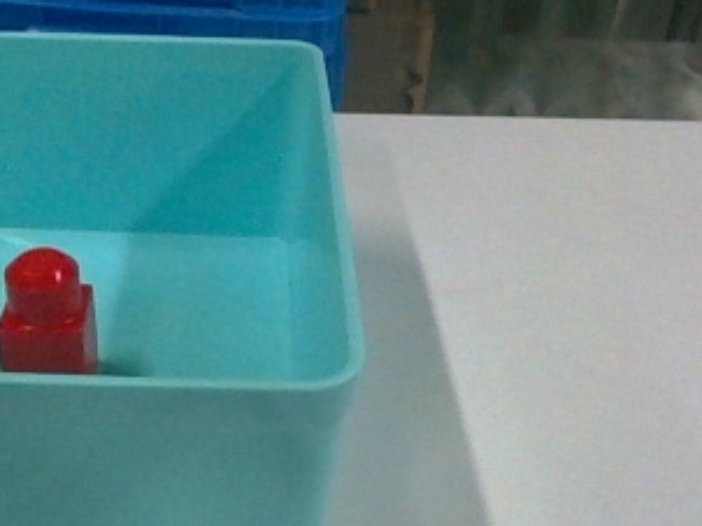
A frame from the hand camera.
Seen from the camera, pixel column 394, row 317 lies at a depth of 41 cm.
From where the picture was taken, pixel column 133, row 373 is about 35 cm away.
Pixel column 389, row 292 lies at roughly 43 cm from the camera.
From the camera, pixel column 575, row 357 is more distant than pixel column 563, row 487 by 7 cm.
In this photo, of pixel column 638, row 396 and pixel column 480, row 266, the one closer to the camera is pixel column 638, row 396.
